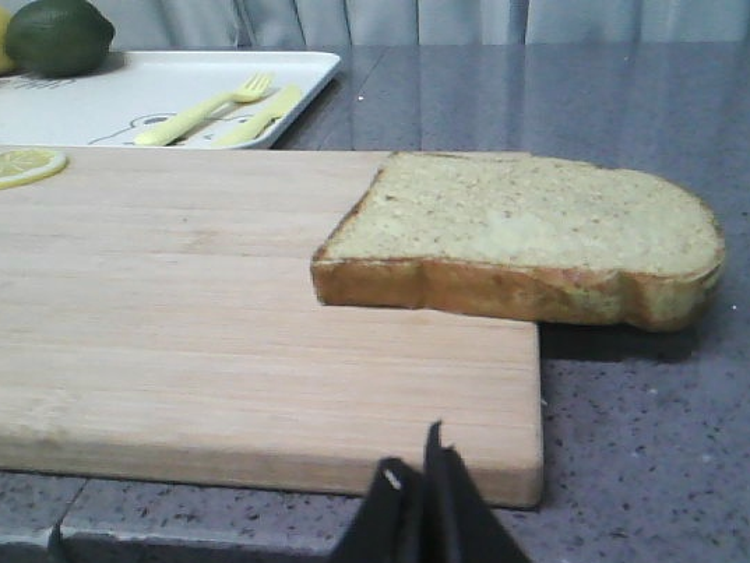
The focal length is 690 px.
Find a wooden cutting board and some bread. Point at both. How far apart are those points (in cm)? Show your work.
Wooden cutting board: pixel (176, 306), depth ≈ 25.2 cm
Bread: pixel (524, 238), depth ≈ 25.3 cm
Difference across the image ≈ 13.0 cm
Depth difference = 25.3 − 25.2 = 0.1 cm
Straight-line distance = √(difference across the image² + depth difference²) = √(13.0² + 0.1²) = 13.0 cm
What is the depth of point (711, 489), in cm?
19.1
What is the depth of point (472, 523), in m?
0.09
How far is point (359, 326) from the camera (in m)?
0.24
